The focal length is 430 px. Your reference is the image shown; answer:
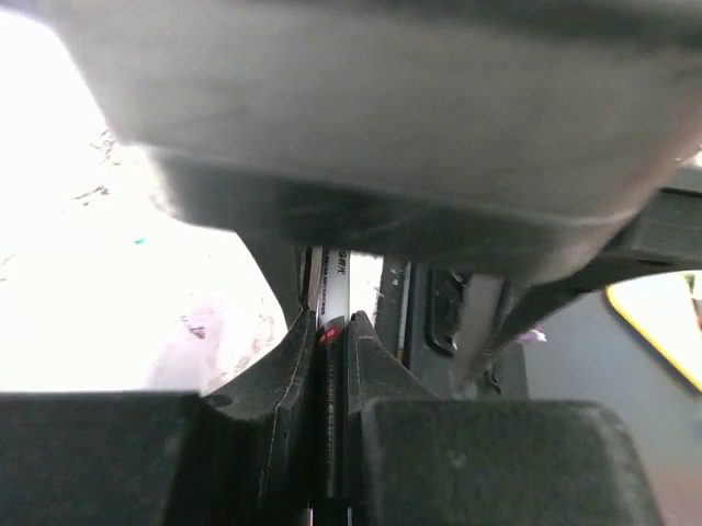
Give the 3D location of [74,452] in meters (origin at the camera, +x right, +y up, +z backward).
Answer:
(-0.021, -0.014, -0.031)

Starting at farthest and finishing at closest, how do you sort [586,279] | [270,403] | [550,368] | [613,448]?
[550,368] → [586,279] → [270,403] → [613,448]

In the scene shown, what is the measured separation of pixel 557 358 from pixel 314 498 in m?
0.40

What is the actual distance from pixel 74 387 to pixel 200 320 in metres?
0.07

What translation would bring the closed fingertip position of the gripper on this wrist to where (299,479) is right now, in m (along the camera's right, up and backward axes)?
(-0.005, -0.025, 0.060)

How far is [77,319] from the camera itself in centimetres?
19.5

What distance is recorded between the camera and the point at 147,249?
0.764ft

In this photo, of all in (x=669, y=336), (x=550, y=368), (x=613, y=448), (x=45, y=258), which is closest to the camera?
(x=613, y=448)

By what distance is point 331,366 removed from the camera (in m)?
0.12

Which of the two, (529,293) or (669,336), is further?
(669,336)

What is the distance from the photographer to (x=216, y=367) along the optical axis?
0.22m

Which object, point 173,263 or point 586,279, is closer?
point 586,279

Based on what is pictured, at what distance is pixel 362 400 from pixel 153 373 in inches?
6.36

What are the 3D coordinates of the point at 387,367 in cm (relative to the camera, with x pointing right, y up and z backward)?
(0.7, -2.2, -9.5)

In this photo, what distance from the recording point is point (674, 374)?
1.947 feet

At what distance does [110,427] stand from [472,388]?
1.070 feet

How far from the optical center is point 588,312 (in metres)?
0.53

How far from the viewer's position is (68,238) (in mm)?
211

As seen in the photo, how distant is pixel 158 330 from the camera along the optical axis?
215 millimetres

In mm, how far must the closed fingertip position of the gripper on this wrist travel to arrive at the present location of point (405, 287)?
216

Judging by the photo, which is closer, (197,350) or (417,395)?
(417,395)

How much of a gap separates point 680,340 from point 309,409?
74.8 cm

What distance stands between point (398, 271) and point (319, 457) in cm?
26.9

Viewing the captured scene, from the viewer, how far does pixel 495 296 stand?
145 mm

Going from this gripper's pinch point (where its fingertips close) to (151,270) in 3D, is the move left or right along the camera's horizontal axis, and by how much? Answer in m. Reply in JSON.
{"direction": "left", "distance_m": 0.102}

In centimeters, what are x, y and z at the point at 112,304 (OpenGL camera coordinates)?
(-11.8, -1.7, -20.7)

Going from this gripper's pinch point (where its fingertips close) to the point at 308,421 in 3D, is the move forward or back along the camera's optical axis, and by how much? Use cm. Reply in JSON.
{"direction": "back", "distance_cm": 4.5}
